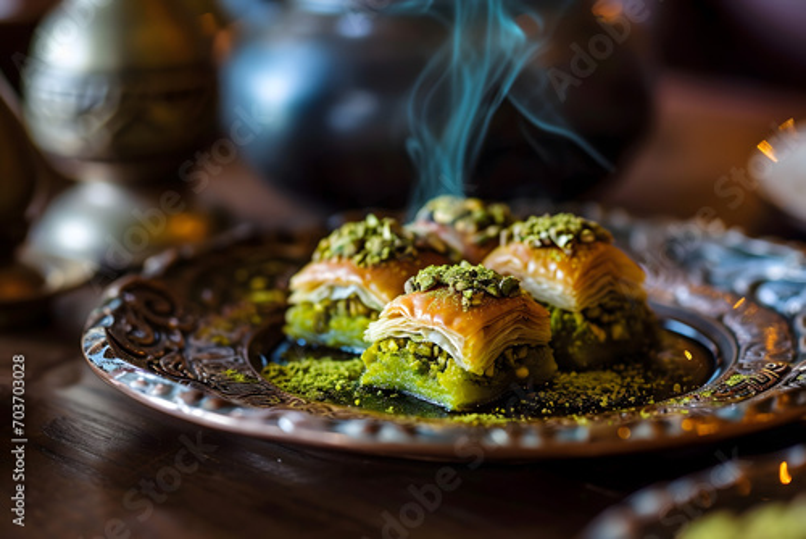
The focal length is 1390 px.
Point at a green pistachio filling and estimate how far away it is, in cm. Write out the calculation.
Location: (448, 375)
Opposite edges: (366, 370), (553, 373)
Apparent size = sqrt((553 - 366)**2 + (373 - 370)**2) = 187 px
Actual size ~ 5.0 cm
Distance from the camera = focal length * actual size / apparent size = 1390 * 5.0 / 187 = 37.2 cm
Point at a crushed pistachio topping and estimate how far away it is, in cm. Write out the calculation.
Location: (465, 283)
Opposite edges: (408, 279), (519, 286)
Apparent size = sqrt((519 - 408)**2 + (286 - 279)**2) = 111 px
Actual size ~ 3.0 cm
Distance from the camera = focal length * actual size / apparent size = 1390 * 3.0 / 111 = 37.6 cm
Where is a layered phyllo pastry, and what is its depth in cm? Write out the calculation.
Location: (458, 338)
Opposite edges: (366, 349), (548, 328)
Apparent size = sqrt((548 - 366)**2 + (349 - 328)**2) = 183 px
Actual size ~ 4.9 cm
Distance from the camera = focal length * actual size / apparent size = 1390 * 4.9 / 183 = 37.2 cm
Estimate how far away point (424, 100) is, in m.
0.47
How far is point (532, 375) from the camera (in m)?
0.38
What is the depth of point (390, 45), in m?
0.48
